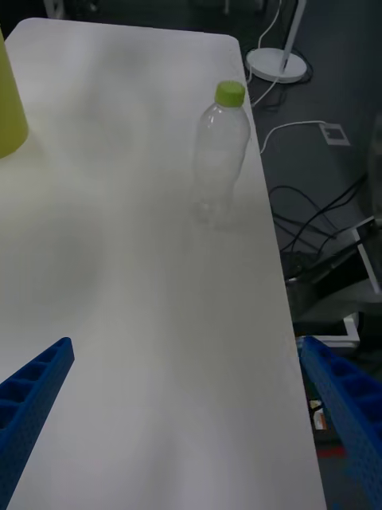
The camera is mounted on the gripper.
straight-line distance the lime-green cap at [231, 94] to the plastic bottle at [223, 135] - 4.5 centimeters
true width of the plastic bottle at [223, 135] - 6.0 centimeters
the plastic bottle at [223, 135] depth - 35.6 centimeters
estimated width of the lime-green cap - 3.0 centimeters
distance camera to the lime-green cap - 32.6 centimeters
